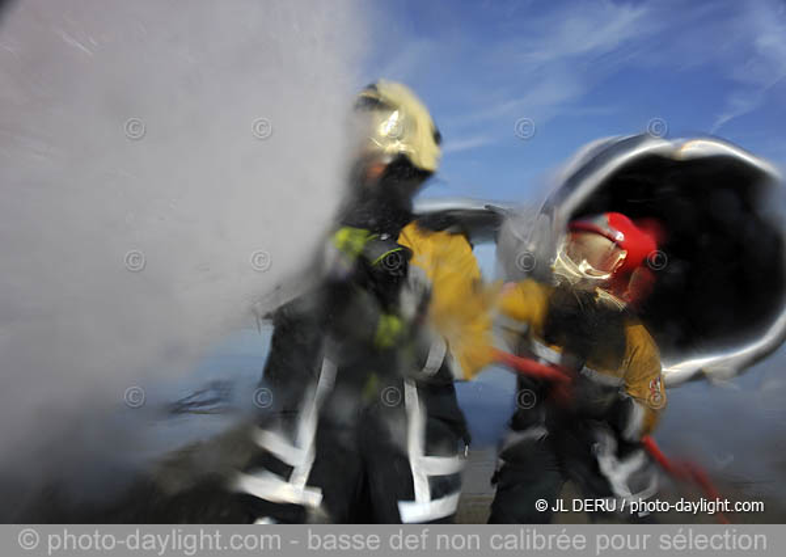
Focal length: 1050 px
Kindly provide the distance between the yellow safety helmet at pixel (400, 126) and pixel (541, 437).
1.10 m
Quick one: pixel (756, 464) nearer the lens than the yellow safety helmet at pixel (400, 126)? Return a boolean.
False
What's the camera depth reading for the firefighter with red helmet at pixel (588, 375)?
3.28 m
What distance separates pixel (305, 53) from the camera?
3.25 m
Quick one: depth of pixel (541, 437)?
3.40 m
